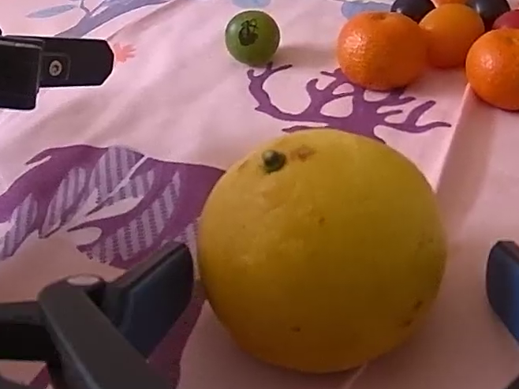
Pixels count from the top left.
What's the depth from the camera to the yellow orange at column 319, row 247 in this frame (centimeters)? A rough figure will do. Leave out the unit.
12

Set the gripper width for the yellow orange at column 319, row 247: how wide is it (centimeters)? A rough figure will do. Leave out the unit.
6

